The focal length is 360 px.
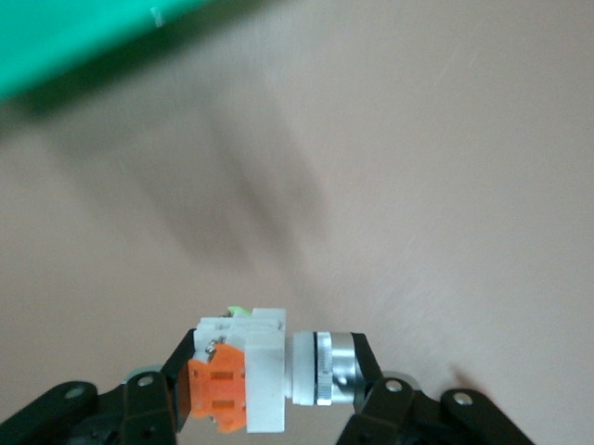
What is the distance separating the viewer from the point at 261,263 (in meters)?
0.236

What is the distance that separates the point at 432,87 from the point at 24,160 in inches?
10.08

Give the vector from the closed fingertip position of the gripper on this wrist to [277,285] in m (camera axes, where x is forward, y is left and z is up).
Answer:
(0.075, 0.004, 0.023)

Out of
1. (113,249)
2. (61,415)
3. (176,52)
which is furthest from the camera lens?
(113,249)

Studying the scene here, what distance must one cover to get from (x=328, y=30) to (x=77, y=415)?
0.712ft

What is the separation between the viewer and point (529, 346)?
24.8 cm

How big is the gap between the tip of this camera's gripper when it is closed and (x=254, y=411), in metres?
0.038

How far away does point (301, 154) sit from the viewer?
0.224 meters

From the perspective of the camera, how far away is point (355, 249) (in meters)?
0.235

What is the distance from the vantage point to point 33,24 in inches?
7.60

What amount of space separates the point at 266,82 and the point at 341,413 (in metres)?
0.232

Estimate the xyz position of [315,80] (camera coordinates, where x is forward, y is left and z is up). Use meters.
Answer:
(0.216, -0.009, 0.088)

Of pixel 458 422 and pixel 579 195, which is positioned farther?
pixel 579 195

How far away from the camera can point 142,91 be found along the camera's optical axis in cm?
21.6

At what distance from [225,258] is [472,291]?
167mm

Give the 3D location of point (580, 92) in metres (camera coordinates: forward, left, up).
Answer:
(0.218, -0.171, 0.082)

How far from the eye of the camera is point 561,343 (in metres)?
0.248

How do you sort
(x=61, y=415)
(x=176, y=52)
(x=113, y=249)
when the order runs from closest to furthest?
(x=61, y=415) → (x=176, y=52) → (x=113, y=249)

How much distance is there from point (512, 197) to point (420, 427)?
179 millimetres

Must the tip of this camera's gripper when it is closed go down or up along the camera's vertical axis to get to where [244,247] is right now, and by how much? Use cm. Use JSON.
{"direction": "up", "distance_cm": 4.8}

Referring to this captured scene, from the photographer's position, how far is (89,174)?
0.225m

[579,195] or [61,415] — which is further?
[579,195]

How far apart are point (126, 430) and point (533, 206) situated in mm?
249

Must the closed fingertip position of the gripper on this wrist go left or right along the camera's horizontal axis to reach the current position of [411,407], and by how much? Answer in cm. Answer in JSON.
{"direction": "right", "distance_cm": 4.3}

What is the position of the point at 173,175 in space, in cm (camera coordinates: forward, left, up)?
(22.6, 8.0, 3.2)

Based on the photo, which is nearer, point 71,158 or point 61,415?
point 61,415

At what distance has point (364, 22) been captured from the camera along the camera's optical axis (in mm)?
210
